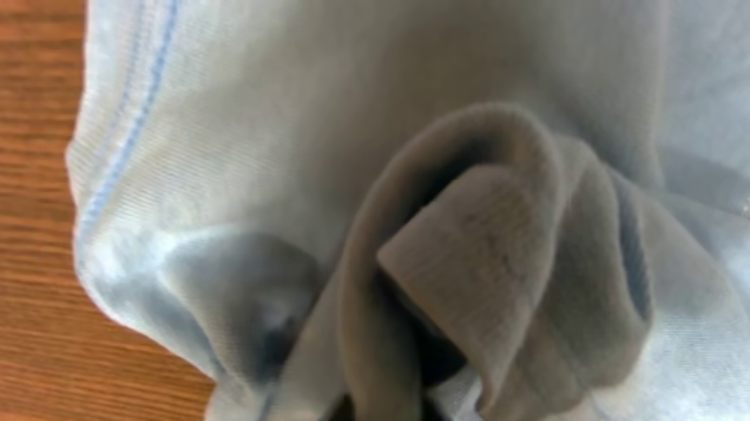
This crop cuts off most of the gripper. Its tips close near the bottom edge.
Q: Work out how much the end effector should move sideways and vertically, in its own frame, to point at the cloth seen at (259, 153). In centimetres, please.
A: Move the gripper 2.8 cm left and 4.8 cm up.
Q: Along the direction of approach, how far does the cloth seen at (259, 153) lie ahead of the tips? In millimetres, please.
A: I'd say 30 mm.
